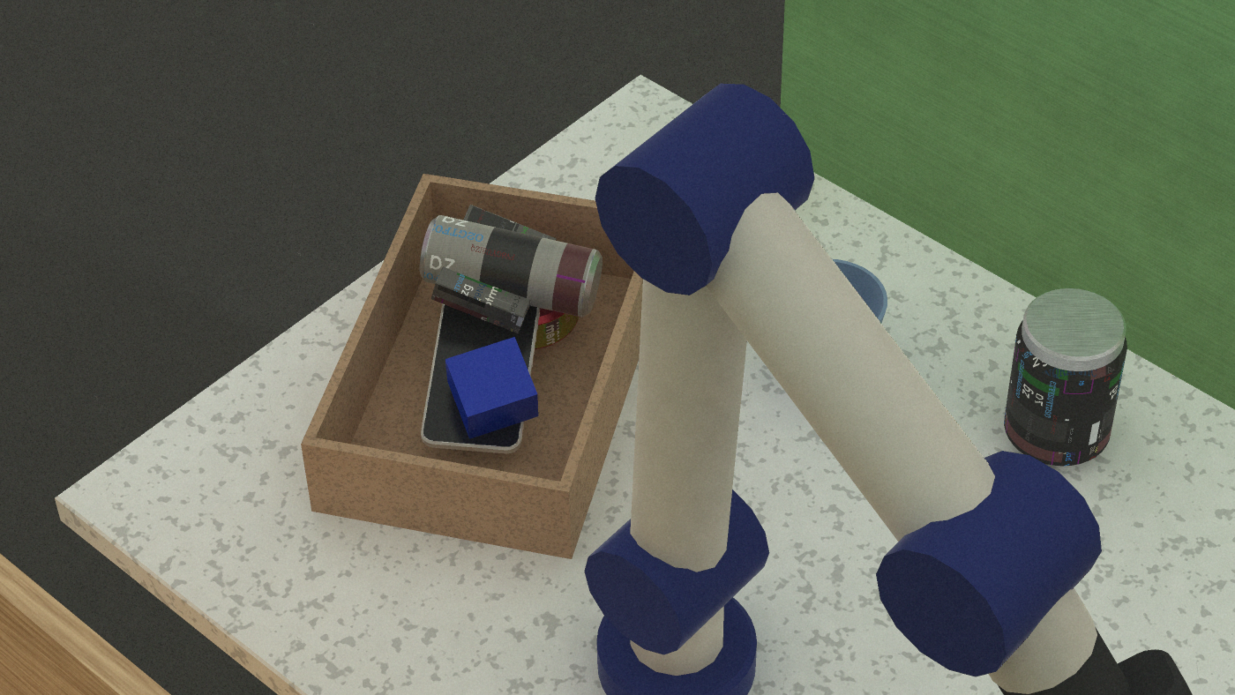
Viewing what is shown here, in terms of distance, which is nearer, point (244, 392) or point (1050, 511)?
point (1050, 511)

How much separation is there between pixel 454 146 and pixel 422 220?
156.5cm

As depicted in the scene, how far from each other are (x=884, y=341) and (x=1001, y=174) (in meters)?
0.950

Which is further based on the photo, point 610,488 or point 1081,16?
point 1081,16

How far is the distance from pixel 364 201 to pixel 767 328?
7.056ft

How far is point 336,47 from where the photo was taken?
144.50 inches

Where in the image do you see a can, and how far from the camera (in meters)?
[514, 264], 1.861 meters

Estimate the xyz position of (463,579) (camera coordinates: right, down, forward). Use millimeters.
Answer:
(-111, 168, 1772)

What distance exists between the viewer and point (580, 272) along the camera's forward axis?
6.092 ft

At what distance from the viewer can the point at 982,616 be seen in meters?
1.278

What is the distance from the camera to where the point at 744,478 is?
6.023 ft

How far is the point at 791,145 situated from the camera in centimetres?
135.9

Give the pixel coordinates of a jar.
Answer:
(1066,377)

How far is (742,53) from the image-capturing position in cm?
364.6

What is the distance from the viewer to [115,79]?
3624 millimetres

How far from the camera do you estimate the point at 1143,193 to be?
213.3 cm

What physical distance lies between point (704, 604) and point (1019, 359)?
1.140 ft

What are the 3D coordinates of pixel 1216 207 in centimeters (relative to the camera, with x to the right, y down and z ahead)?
(51.0, -11.9, 208.1)

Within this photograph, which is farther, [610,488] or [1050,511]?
[610,488]
